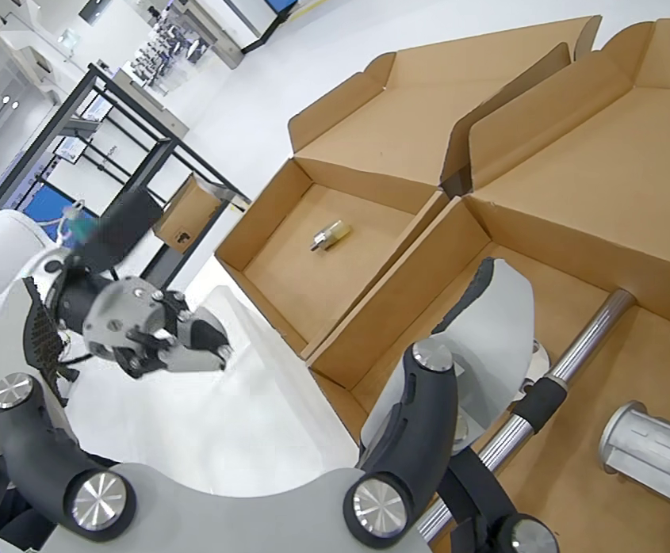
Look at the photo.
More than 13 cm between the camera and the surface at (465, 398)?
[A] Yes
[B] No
B
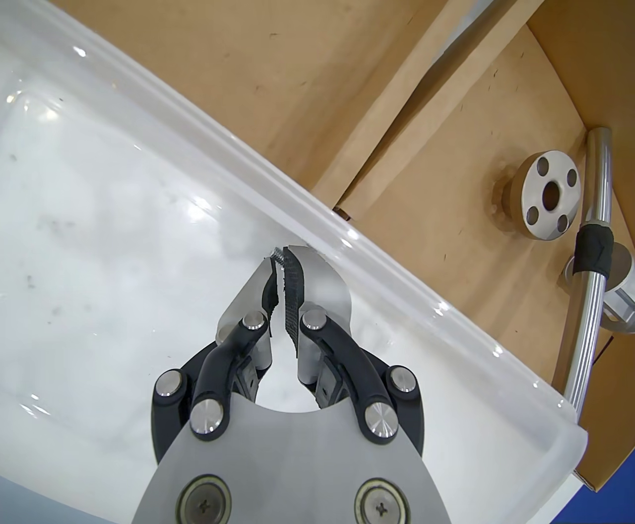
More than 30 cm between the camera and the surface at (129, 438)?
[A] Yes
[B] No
B
